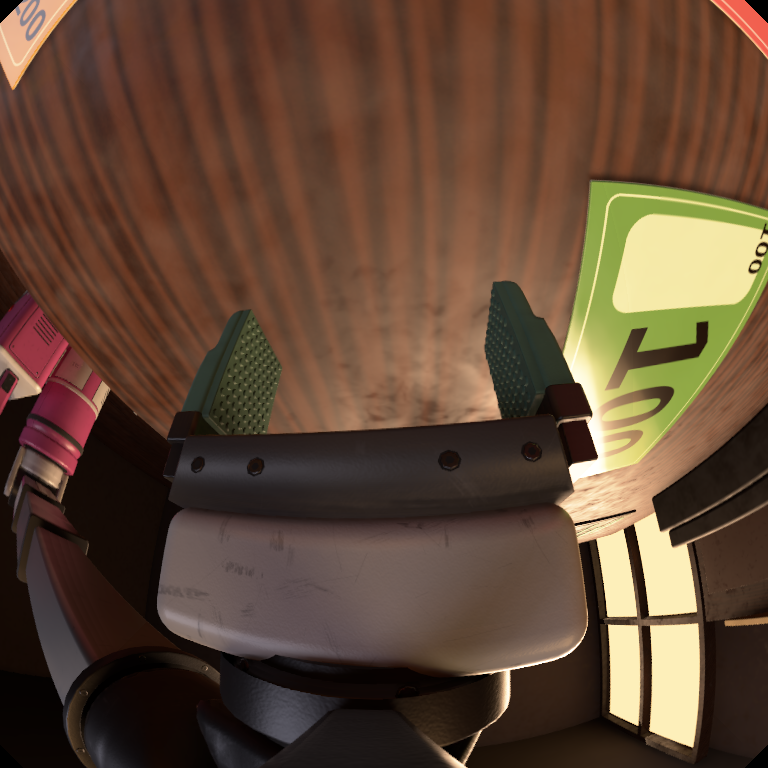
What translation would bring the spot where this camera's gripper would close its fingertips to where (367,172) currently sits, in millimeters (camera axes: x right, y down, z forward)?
(-4, -86, 10)

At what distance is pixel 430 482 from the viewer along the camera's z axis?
0.198ft

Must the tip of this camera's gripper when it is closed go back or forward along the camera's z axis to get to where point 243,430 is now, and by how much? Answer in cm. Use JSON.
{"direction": "back", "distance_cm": 2.2}

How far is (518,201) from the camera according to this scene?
0.148 metres

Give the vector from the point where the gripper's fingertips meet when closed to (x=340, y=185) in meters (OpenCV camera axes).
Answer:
(-0.019, -0.082, 0.016)

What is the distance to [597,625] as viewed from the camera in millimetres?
1796

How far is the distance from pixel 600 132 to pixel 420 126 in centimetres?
10.1

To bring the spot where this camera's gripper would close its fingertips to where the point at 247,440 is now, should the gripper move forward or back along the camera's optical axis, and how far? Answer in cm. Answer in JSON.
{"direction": "back", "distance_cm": 5.7}

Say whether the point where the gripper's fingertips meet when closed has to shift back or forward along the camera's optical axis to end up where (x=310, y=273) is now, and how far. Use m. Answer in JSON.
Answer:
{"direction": "forward", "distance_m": 0.061}

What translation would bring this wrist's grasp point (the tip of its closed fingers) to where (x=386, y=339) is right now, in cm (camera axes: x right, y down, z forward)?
(0.6, -1.0, 10.8)

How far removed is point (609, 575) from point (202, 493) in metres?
3.134

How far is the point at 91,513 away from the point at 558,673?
456.2 cm

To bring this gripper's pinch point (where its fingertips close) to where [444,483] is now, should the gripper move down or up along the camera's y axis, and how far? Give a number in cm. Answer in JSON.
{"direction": "down", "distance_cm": 4.3}

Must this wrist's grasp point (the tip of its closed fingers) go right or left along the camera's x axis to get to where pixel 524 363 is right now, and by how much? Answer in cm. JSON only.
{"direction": "right", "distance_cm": 4.5}

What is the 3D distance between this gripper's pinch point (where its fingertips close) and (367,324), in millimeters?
98

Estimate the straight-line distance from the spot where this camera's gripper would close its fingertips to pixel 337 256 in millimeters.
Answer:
79

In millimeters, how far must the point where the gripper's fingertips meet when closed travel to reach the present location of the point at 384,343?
112

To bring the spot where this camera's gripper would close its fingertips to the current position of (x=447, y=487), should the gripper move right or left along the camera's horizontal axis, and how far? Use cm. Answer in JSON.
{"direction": "right", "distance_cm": 1.7}

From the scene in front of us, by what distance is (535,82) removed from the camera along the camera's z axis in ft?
0.300

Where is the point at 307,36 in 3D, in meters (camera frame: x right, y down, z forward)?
(-0.035, -0.158, 0.078)
